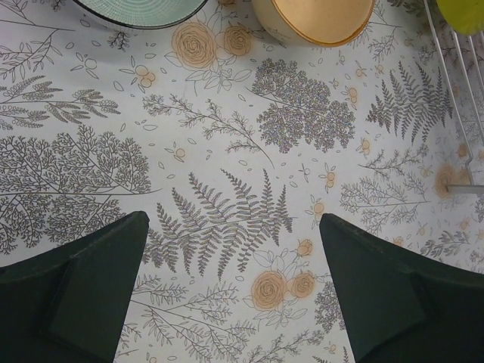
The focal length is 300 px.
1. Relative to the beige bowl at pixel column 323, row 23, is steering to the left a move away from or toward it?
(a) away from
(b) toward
a
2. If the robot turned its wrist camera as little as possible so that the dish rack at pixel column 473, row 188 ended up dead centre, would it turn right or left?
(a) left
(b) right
b
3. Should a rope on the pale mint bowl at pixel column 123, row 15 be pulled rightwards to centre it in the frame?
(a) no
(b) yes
b
